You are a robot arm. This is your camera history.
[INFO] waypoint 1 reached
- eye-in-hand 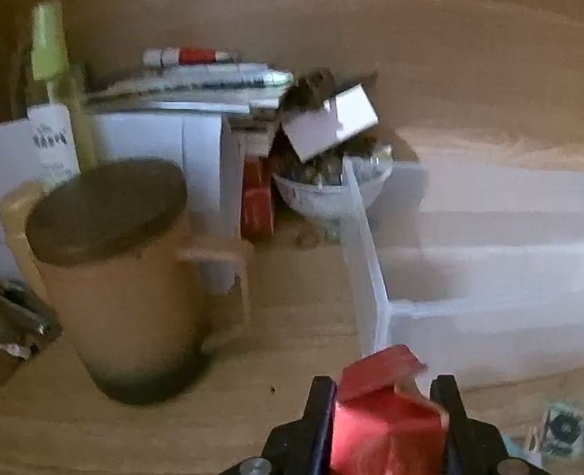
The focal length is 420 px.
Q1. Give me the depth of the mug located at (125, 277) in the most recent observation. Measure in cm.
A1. 18.0 centimeters.

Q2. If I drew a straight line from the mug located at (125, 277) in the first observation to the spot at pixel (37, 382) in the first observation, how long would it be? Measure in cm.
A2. 14.5 centimeters.

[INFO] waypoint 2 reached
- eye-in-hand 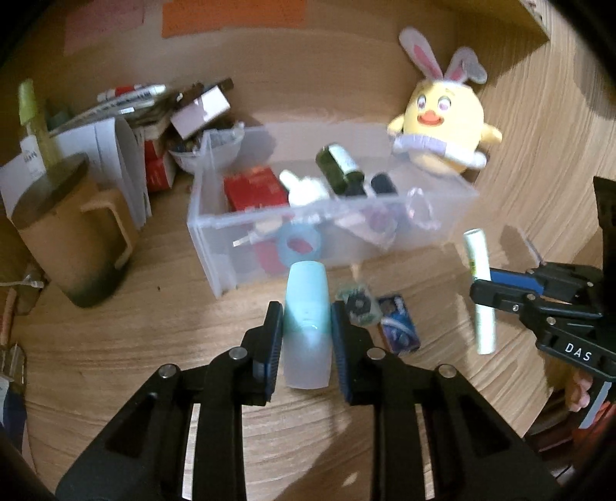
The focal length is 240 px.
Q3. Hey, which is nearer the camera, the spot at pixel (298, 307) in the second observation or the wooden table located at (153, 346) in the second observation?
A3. The spot at pixel (298, 307) in the second observation.

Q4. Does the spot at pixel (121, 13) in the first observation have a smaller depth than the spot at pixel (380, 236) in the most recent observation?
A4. Nope.

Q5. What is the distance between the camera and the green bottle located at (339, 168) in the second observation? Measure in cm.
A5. 24.8 centimeters.

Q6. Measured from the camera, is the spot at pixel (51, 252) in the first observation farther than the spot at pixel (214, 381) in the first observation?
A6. Nope.

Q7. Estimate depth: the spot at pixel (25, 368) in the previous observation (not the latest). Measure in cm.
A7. 25.2 centimeters.

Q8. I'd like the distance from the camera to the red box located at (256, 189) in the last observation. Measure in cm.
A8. 23.5 centimeters.

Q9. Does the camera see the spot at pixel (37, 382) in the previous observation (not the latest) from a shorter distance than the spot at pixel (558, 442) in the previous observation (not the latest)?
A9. Nope.

